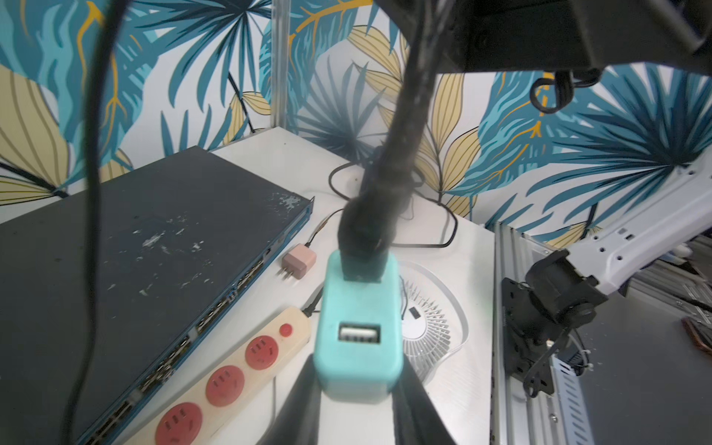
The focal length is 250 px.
Work out how far the teal charger at (358, 300) is from the camera's viewpoint. Answer in metres.
Answer:
0.083
Give the depth of the spot at (145, 68) relative to the camera. Answer in metres.
Answer:
0.455
nearer the camera? the spot at (198, 341) or the spot at (547, 276)
Answer:
spot at (198, 341)
